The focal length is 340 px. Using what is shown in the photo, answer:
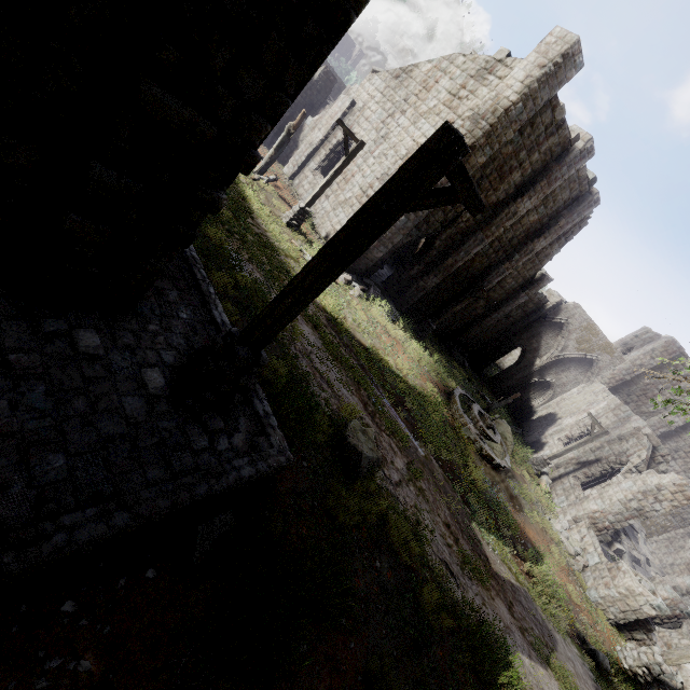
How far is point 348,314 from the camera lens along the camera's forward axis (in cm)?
1438

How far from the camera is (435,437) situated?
41.2 ft

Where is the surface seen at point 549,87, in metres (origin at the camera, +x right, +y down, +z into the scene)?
(7.90, -9.94, 13.34)

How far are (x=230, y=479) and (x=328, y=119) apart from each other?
22686mm

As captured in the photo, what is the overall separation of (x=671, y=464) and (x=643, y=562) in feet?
32.3

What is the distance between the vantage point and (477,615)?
795 cm

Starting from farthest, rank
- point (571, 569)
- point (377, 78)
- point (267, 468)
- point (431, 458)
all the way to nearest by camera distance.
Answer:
1. point (377, 78)
2. point (571, 569)
3. point (431, 458)
4. point (267, 468)

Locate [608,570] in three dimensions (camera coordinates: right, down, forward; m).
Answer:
(10.74, 9.20, 14.05)

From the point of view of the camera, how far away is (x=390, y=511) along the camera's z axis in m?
8.09

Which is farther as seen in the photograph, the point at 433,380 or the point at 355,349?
the point at 433,380

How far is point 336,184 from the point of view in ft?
64.5

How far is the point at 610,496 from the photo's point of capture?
1730cm

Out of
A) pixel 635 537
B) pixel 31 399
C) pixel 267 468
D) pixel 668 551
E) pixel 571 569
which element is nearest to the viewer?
pixel 31 399

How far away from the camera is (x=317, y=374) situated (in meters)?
9.43

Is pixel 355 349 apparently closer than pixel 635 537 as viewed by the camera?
Yes

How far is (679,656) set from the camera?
11469 mm

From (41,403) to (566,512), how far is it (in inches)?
887

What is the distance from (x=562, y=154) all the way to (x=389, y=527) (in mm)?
18534

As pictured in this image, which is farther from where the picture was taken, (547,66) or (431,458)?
(547,66)

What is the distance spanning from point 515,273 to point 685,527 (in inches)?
1061

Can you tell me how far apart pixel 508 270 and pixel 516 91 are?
1095 centimetres

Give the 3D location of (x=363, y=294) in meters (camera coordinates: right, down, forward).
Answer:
(0.94, -2.51, 17.25)

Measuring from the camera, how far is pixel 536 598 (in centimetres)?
1020
